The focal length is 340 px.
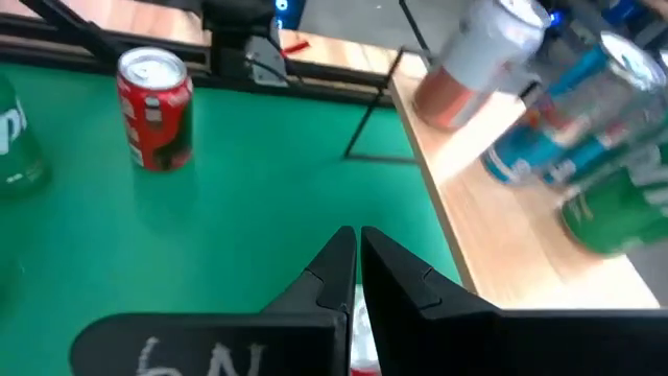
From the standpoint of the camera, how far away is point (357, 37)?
2303 mm

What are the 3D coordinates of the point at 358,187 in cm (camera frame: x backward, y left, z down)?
(-46.5, -3.6, 0.4)

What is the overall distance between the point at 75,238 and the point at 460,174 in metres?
0.369

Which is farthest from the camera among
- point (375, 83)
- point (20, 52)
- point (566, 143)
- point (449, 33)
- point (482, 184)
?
point (449, 33)

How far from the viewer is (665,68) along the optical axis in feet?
0.851

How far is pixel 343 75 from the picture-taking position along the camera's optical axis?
22.64 inches

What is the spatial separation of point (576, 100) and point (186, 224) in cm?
37.2

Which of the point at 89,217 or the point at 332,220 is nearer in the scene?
the point at 89,217

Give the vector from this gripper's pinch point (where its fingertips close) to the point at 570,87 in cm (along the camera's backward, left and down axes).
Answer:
(-14.9, -17.3, -9.3)

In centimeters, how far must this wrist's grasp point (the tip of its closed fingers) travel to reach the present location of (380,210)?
35.0

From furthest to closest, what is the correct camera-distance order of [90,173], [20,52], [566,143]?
[20,52], [90,173], [566,143]

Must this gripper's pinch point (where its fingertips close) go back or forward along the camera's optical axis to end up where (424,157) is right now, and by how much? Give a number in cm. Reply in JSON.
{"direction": "forward", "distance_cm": 20.8}

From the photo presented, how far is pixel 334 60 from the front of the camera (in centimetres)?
61.9

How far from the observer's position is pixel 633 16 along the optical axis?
99.14 inches

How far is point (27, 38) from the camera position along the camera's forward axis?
423 mm

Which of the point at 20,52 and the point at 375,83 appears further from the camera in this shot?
the point at 375,83

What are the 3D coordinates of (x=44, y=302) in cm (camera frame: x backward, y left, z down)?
(-28.2, 24.2, 10.0)

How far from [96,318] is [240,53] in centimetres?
34.9

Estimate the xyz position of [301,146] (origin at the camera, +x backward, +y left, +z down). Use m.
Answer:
(-0.475, 0.043, -0.052)

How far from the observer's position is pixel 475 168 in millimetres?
330

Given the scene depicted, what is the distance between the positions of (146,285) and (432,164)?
289 millimetres

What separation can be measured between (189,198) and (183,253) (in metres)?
0.065

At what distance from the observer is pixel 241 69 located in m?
0.480

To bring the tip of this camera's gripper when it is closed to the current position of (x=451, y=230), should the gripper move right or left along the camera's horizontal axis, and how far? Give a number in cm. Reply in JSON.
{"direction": "right", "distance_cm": 8.7}

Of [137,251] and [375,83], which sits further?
[375,83]

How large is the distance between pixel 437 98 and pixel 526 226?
0.143 meters

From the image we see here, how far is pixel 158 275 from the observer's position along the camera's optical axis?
323 millimetres
